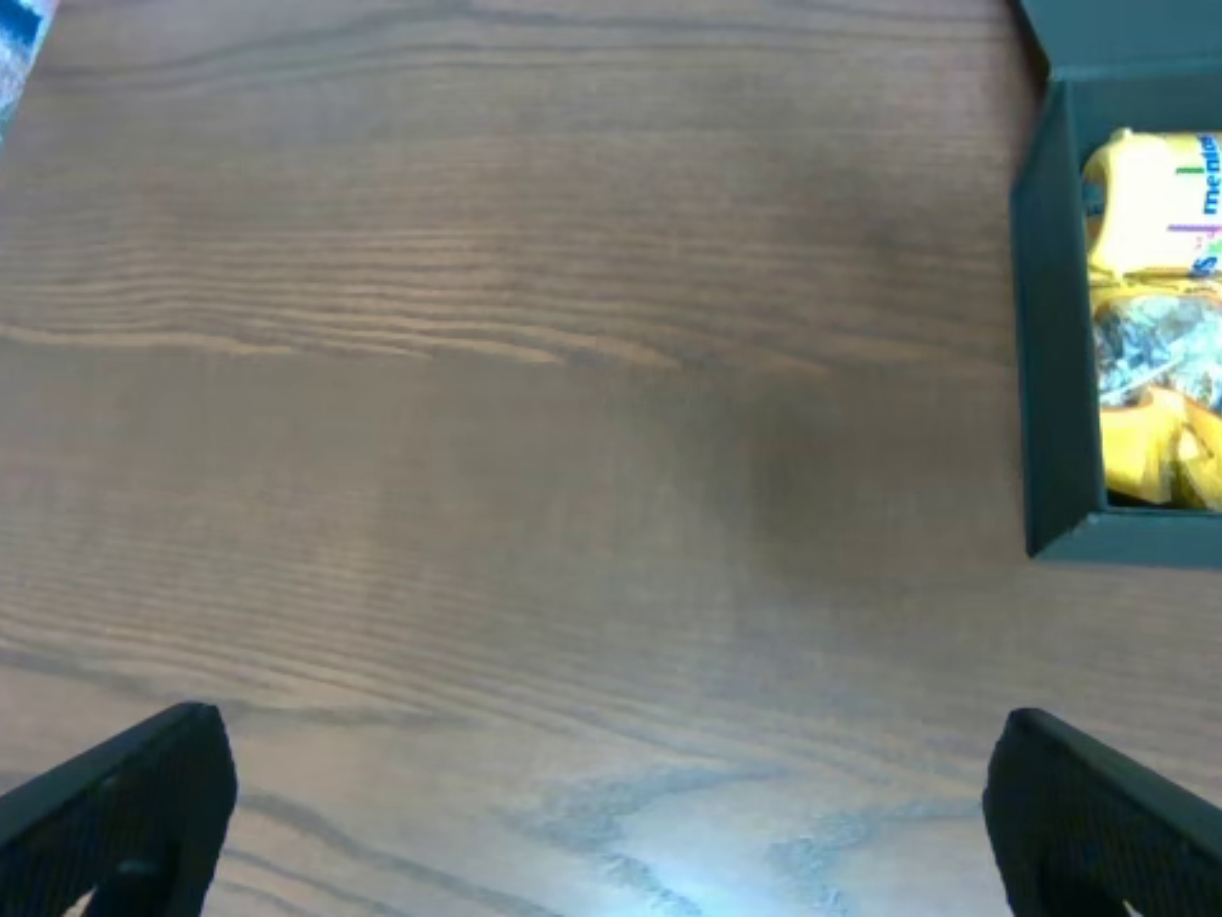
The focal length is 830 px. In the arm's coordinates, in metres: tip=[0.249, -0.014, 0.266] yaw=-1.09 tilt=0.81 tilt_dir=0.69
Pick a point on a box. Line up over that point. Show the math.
Box: at (1164, 64)
Where the gripper would land: (734, 748)
Offset right in the picture ≈ 0.180 m
Offset up in the picture ≈ 0.250 m
Picture right, in the arm's axes = (cos(yaw), sin(yaw)) = (cos(-1.09), sin(-1.09)) = (0.462, -0.887)
Picture up, in the arm's axes = (-sin(yaw), cos(yaw)) = (0.887, 0.462)
Move = offset right × picture right + offset up × picture up = 0.180 × (0.462, -0.887) + 0.250 × (0.887, 0.462) = (0.305, -0.044) m
Target = tip + move = (0.249, -0.014) + (0.305, -0.044) = (0.554, -0.058) m
Length of the move = √(0.305² + (-0.044)²) = 0.308 m
Lined up to begin with (within 0.02 m)? 0.308 ≥ 0.02, so no
